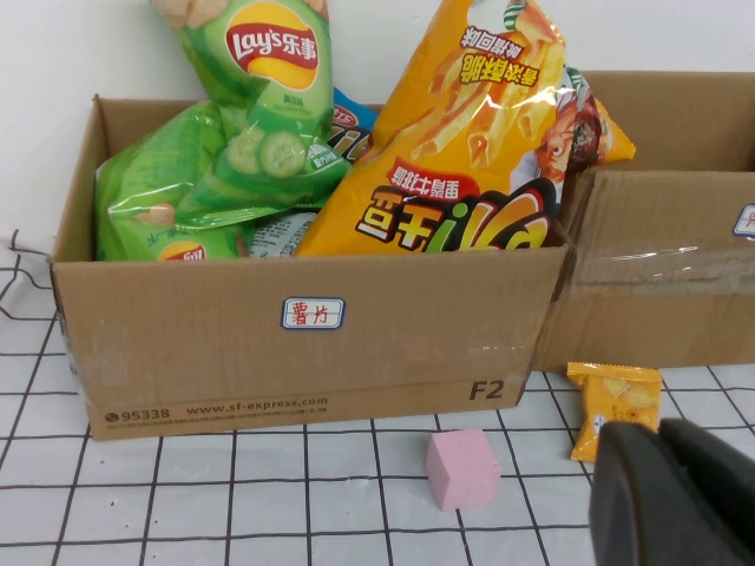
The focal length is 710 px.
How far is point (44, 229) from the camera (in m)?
0.650
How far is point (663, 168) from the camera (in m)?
0.701
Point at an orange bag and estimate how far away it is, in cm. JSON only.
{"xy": [486, 123], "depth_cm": 43.9}
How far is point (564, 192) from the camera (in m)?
0.516
